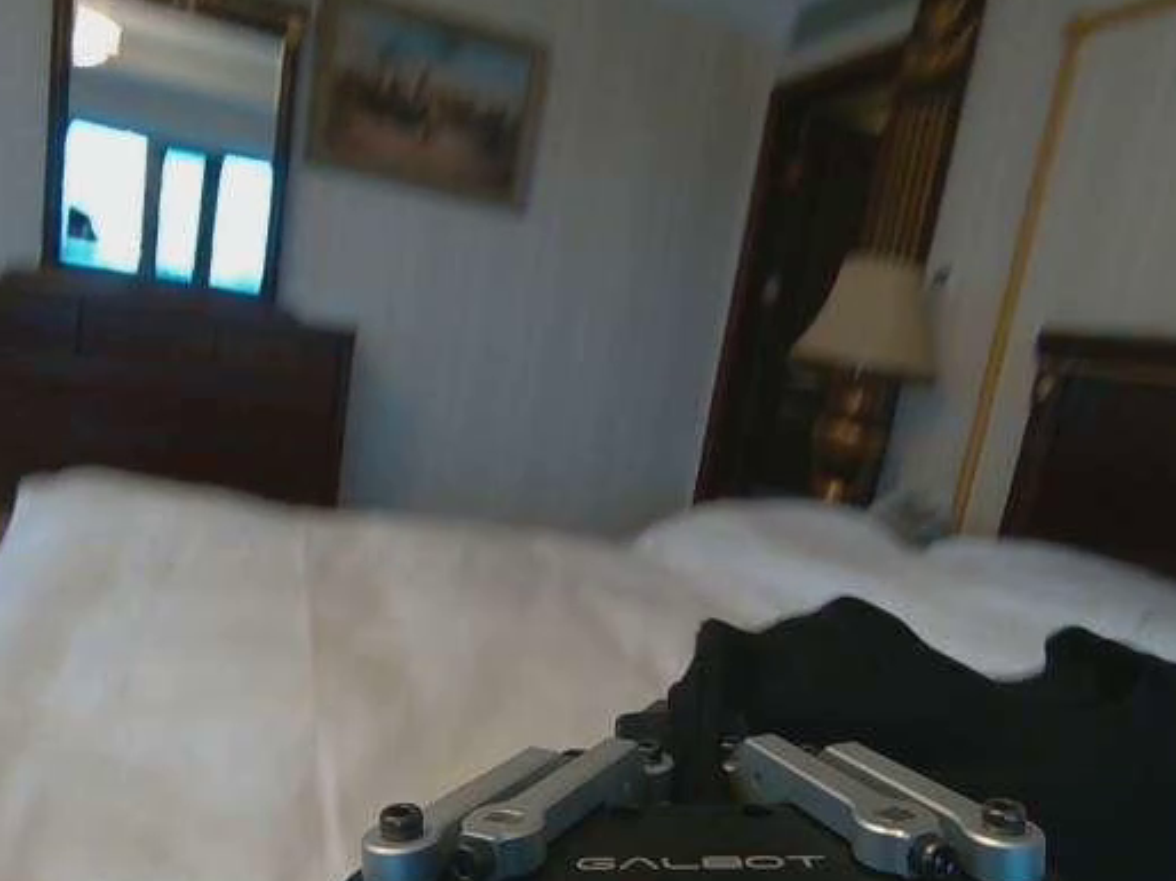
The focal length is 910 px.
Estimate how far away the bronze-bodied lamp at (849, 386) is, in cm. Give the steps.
True size ≈ 63.3 cm
Endpoints: (812, 465), (909, 263)
Size in pixels = sqrt((909 - 812)^2 + (465 - 263)^2) = 224 px
Depth = focal length * true size / size in pixels = 910 * 63.3 / 224 = 257.2 cm
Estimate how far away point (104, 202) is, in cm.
284.0
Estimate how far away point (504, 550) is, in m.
1.43
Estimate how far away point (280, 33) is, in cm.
292.0
